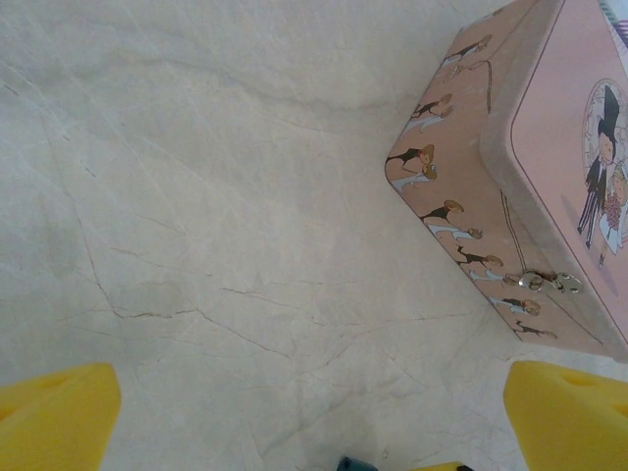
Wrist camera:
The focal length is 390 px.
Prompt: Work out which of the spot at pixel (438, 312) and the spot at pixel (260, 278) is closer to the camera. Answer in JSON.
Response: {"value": "spot at pixel (260, 278)"}

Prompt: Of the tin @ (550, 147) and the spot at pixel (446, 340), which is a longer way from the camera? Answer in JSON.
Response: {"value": "spot at pixel (446, 340)"}

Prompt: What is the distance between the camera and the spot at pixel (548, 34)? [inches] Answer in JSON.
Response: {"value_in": 8.7}

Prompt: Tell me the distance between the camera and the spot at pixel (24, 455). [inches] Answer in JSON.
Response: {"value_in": 2.5}

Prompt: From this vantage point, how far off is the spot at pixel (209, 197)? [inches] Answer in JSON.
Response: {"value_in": 7.4}

